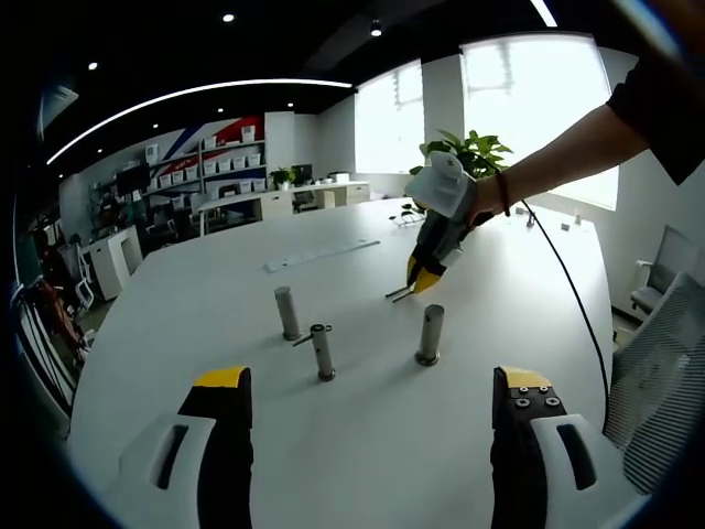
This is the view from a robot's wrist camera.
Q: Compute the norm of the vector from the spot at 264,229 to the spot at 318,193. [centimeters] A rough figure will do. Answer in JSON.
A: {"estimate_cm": 345}
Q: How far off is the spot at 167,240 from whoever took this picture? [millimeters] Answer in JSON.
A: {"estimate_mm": 3255}
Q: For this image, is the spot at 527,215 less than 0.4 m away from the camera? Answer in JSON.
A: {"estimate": false}
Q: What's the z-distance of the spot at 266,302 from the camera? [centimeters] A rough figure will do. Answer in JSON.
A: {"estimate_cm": 35}
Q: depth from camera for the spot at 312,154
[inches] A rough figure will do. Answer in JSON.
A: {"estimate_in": 206}
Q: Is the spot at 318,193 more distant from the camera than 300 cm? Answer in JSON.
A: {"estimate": true}
